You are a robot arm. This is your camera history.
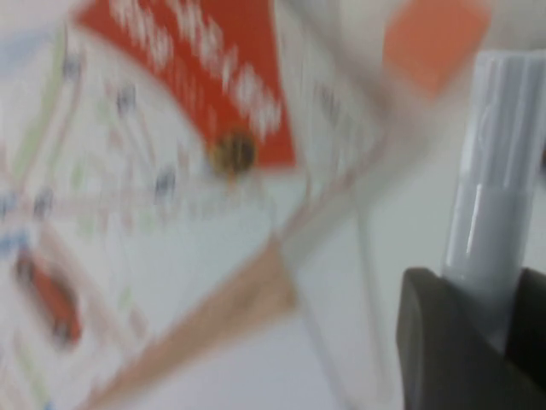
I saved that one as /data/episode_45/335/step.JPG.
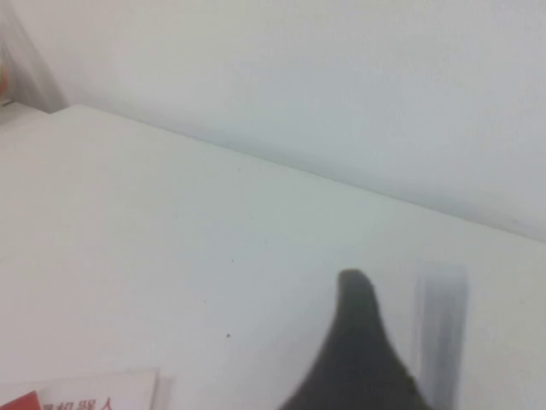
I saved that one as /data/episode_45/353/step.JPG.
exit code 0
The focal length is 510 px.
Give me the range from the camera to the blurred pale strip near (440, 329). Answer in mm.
Maybe 357 millimetres.
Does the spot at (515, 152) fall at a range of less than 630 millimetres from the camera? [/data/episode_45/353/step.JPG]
yes
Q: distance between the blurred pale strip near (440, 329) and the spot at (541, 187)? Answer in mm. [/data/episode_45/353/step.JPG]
154 millimetres
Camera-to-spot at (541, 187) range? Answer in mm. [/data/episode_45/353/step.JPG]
The camera is 416 millimetres from the spot at (541, 187).
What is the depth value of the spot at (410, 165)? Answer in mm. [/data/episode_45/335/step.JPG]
The spot at (410, 165) sits about 287 millimetres away.
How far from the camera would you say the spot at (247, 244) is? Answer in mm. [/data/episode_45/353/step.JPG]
Its depth is about 470 millimetres.
